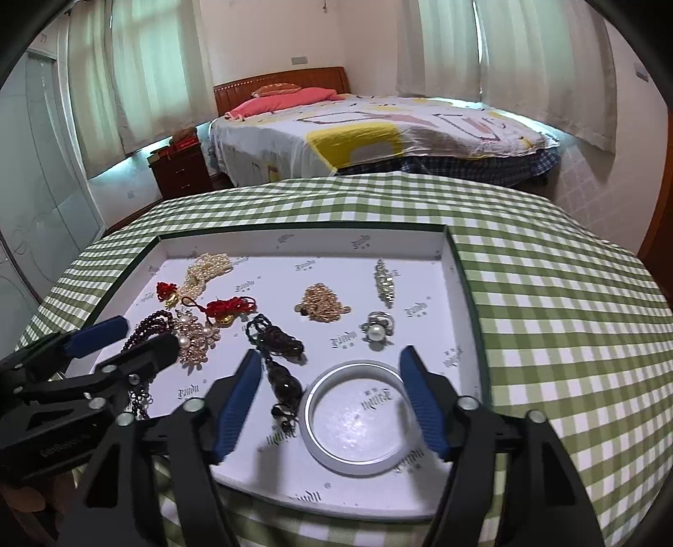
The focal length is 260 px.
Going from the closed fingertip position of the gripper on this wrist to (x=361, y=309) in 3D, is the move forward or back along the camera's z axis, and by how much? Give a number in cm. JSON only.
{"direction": "forward", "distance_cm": 6.3}

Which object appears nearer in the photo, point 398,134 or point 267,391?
point 267,391

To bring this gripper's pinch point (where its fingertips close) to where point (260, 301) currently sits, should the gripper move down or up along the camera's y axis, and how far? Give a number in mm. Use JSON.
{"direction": "up", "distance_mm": 27}

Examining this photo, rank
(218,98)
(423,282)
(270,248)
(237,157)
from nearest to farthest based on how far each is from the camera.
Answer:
(423,282)
(270,248)
(237,157)
(218,98)

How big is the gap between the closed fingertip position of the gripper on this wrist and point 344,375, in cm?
2.8

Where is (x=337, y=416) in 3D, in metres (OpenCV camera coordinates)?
(0.005, 0.073, 0.136)

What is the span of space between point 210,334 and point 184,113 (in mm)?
2387

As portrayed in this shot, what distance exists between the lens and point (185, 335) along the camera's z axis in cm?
17.2

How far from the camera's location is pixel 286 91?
164.4 centimetres

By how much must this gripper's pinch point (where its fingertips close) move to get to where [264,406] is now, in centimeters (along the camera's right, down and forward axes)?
(-4.1, 3.6, 1.6)

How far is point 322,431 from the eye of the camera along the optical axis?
13.0cm

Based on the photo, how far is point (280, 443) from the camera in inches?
4.97

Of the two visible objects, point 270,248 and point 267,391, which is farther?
point 270,248

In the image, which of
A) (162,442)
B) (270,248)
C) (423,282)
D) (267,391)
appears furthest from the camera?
(270,248)

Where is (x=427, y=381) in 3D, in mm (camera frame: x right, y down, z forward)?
(36, 33, 84)

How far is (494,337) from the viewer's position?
0.158 m

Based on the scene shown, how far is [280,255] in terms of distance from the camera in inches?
9.96

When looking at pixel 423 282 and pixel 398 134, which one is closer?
pixel 423 282

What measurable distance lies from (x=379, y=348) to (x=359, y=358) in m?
0.015

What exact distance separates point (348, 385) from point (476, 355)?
7.8cm

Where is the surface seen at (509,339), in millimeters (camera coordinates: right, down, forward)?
(133, 37, 154)

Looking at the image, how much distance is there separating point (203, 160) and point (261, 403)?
2160 mm

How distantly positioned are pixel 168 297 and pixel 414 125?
60.5cm

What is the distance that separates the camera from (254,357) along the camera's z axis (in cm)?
10.9

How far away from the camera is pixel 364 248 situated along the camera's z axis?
23.3 cm

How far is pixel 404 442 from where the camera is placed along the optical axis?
0.116m

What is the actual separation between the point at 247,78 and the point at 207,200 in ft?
7.434
